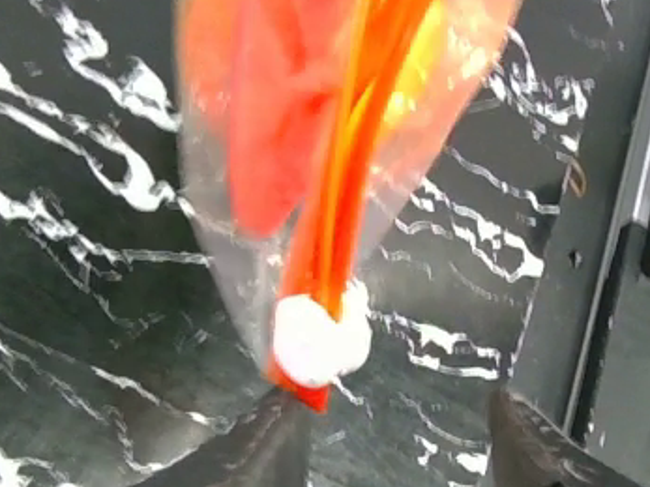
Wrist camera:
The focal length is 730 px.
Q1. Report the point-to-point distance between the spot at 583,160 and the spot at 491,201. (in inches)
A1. Approx. 3 inches

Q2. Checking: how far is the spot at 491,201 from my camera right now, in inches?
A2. Approx. 14 inches

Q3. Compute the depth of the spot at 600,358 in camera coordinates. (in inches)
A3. Approx. 13 inches

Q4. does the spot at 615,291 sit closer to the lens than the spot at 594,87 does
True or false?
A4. True

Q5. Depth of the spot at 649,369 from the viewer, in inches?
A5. Approx. 14 inches

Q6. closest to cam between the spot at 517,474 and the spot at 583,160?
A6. The spot at 517,474

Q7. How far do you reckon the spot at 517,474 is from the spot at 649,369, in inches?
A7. Approx. 10 inches

